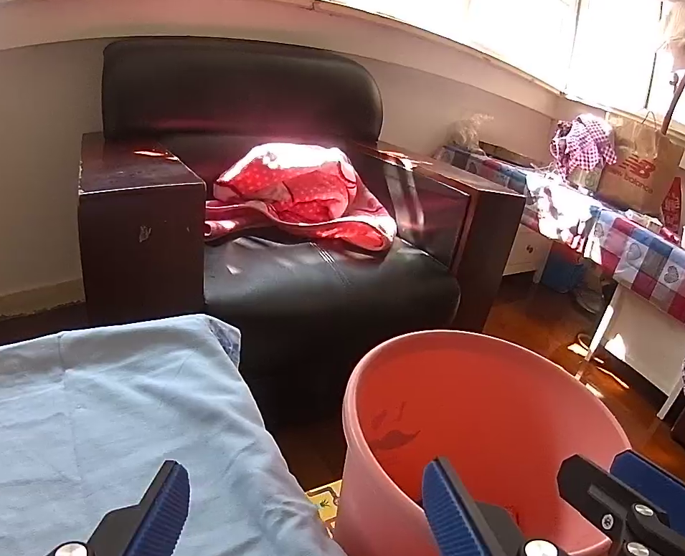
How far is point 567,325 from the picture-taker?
1.663m

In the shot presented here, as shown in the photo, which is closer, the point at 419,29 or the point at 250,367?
the point at 250,367

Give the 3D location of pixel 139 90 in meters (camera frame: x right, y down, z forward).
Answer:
(-0.469, -0.472, 0.919)

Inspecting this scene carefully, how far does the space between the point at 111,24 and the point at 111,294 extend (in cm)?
82.0

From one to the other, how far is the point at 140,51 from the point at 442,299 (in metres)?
0.935

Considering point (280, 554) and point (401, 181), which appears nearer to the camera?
point (280, 554)

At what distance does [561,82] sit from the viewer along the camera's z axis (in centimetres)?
200.0

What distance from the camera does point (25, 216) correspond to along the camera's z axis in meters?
1.020

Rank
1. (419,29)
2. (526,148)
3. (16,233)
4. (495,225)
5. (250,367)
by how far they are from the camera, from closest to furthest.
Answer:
(250,367) → (495,225) → (16,233) → (419,29) → (526,148)

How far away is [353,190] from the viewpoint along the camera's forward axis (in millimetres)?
1083

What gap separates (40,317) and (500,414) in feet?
4.275

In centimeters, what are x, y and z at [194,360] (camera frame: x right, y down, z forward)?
(-11.5, 6.2, 32.5)

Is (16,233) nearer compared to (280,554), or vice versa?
(280,554)

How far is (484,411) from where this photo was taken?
0.376m

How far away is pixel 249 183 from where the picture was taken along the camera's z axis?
2.906ft

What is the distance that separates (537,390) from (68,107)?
4.018ft

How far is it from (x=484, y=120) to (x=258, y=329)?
1605 millimetres

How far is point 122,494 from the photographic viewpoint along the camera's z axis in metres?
0.212

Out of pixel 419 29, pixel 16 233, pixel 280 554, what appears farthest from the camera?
pixel 419 29

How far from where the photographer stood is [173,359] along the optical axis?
0.323m

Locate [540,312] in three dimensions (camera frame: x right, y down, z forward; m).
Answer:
(0.825, 0.115, 1.712)

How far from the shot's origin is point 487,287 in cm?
100.6

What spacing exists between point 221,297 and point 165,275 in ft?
0.373
